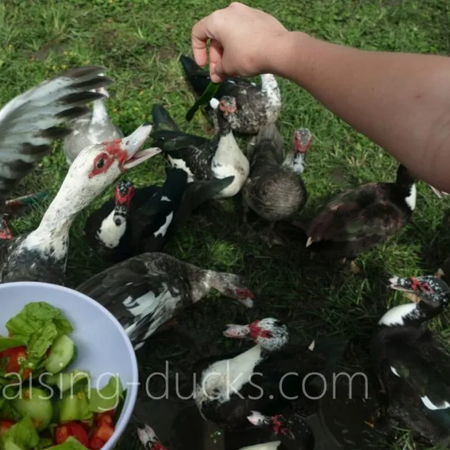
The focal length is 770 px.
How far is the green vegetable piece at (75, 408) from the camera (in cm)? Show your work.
Edges: (58, 413), (92, 413)
True size ≈ 4.2 cm
Apparent size = 92 - 58 = 34 px
Distance from the camera = focal length × true size / apparent size = 770 × 4.2 / 34 = 95.1 cm
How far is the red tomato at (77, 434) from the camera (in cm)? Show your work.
Edges: (64, 424), (89, 437)
True size ≈ 3.5 cm
Apparent size = √((89 - 64)² + (437 - 424)²) = 28 px
Distance from the camera = focal length × true size / apparent size = 770 × 3.5 / 28 = 96.2 cm
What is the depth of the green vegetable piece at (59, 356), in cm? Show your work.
Edges: (70, 338), (47, 372)
True size ≈ 5.3 cm
Apparent size = √((70 - 47)² + (372 - 338)²) = 41 px
Distance from the camera = focal length × true size / apparent size = 770 × 5.3 / 41 = 99.5 cm
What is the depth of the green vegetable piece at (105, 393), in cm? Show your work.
Edges: (111, 376), (110, 410)
True size ≈ 4.2 cm
Apparent size = √((111 - 110)² + (410 - 376)²) = 34 px
Distance from the camera = focal length × true size / apparent size = 770 × 4.2 / 34 = 95.1 cm
